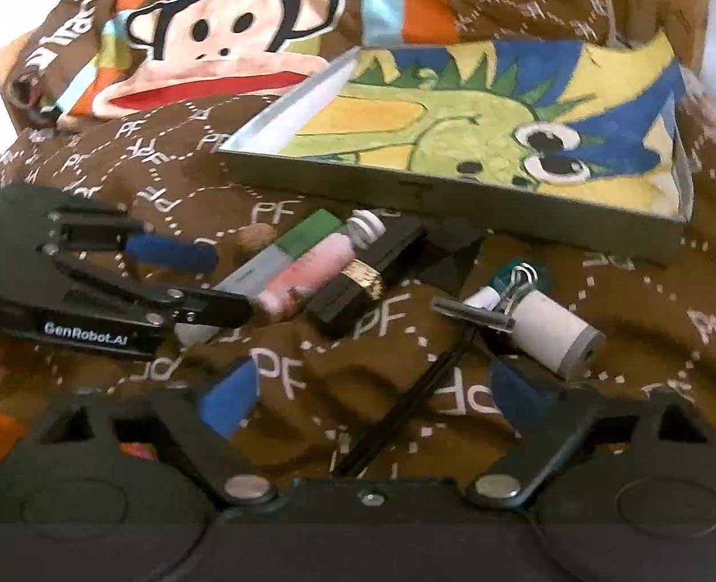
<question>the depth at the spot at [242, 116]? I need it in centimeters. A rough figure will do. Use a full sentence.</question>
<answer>From the viewpoint of this photo, the spot at [242, 116] is 45 centimeters away.</answer>
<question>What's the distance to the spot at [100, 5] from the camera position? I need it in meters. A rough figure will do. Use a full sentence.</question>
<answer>The range from the camera to the spot at [100, 5] is 0.56 meters.</answer>
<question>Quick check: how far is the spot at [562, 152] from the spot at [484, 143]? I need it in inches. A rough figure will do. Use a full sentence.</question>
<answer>The distance from the spot at [562, 152] to the spot at [484, 143] is 3 inches.</answer>
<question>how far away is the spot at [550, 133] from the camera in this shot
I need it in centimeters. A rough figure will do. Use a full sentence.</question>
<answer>The spot at [550, 133] has a depth from the camera of 32 centimeters.</answer>
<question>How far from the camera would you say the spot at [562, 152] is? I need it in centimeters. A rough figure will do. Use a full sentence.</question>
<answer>In this image, the depth of the spot at [562, 152] is roughly 30 centimeters.</answer>
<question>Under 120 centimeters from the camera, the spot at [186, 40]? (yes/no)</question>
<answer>Yes.</answer>
